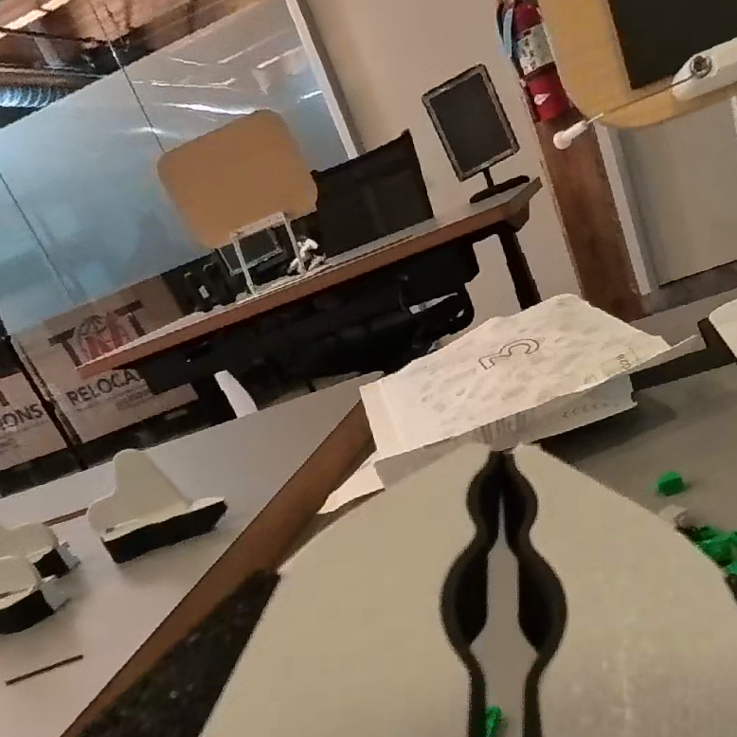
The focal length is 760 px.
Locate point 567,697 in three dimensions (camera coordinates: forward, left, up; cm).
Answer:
(7.1, -2.1, -3.4)

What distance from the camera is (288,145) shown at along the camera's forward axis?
198.7cm

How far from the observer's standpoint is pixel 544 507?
0.105 meters

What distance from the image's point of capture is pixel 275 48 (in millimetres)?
4117

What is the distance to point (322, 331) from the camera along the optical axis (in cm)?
201.5

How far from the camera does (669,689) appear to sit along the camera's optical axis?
7.1cm

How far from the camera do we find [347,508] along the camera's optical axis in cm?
46.5

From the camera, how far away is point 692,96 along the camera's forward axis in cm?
45.3

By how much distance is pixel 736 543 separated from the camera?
10.43 inches

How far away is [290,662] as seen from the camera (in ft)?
0.265
